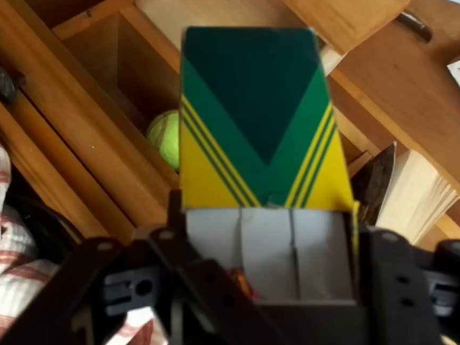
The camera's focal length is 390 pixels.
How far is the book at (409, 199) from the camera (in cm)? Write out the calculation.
Physical span ~ 4.7 cm
Edges: (390, 182), (434, 223)
Span in the image = sqrt((434 - 390)**2 + (223 - 182)**2) = 60 px
Distance = focal length * physical span / span in the image = 390 * 4.7 / 60 = 30.6 cm
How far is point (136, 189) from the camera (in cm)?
27.5
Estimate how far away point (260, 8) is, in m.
0.36
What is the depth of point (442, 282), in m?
0.11
